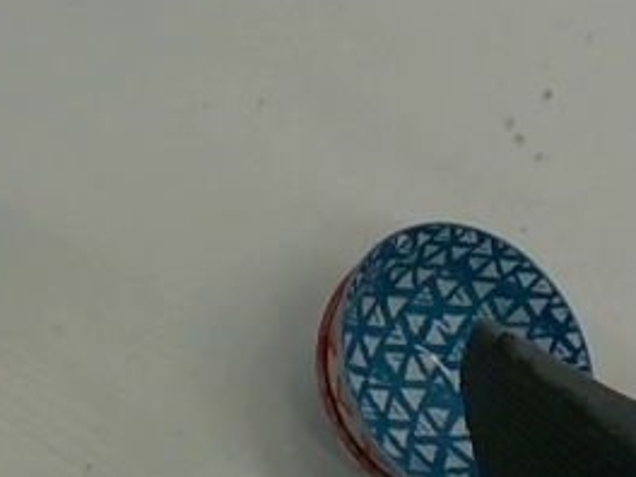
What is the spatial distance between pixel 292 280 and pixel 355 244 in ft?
0.128

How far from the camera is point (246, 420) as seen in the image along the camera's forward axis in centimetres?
41.7

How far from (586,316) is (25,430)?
0.280 metres

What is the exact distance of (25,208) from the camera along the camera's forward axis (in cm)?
42.7

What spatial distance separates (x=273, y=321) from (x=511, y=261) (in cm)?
11.1

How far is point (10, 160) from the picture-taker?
434 millimetres

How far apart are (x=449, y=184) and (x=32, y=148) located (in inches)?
8.38

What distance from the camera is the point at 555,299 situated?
412mm

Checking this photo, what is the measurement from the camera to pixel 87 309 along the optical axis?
0.416 meters

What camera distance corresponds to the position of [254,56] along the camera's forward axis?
0.496m

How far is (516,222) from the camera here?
1.640ft

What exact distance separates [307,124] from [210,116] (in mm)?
51

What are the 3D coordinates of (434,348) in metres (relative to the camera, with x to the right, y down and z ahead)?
(0.051, 0.049, 0.432)

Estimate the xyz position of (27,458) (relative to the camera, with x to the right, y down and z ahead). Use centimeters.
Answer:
(-12.2, 9.3, 38.3)

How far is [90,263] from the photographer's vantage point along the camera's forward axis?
0.425 meters

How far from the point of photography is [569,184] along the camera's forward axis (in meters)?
0.520

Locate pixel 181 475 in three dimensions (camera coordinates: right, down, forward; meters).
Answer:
(-0.059, 0.102, 0.399)

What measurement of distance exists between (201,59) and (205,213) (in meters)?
0.089
